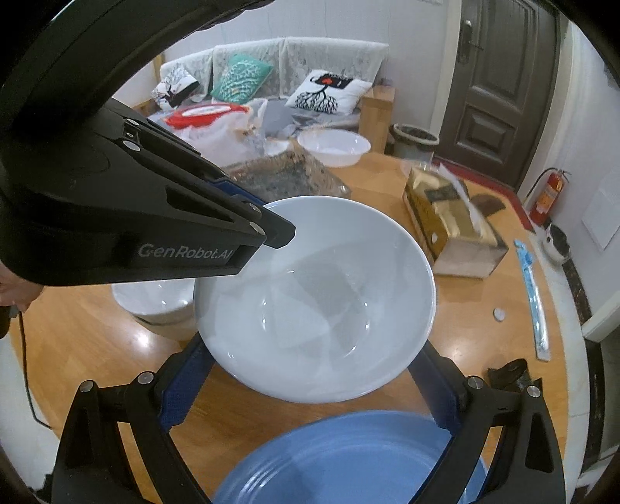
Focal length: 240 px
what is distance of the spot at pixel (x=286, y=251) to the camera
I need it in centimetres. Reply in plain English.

In camera coordinates, the spot at pixel (x=286, y=251) has a depth of 15.8 cm.

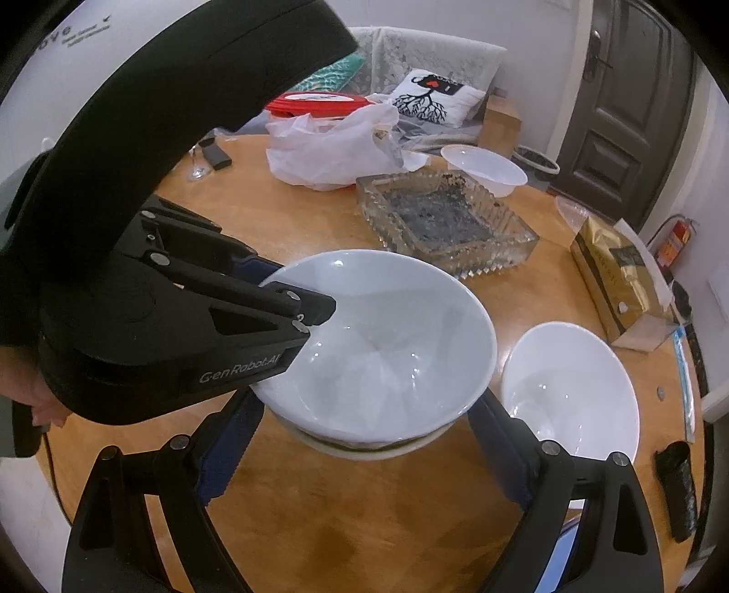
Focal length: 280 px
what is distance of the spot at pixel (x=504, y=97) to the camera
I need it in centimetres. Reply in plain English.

In camera coordinates, the spot at pixel (x=504, y=97) has a depth of 103.2 cm.

